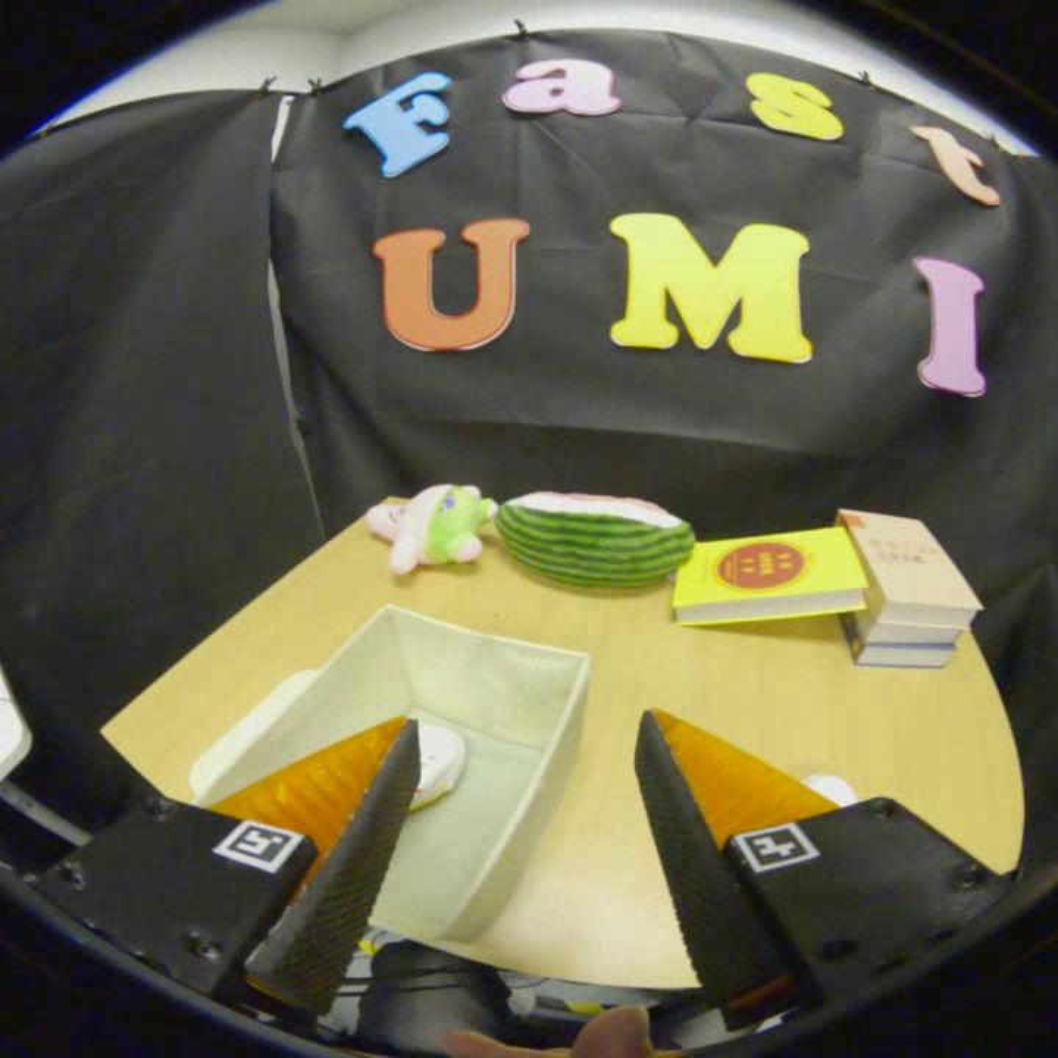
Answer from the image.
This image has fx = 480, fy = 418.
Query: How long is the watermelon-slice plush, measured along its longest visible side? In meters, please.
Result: 0.289 metres
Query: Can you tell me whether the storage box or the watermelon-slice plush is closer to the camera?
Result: the storage box
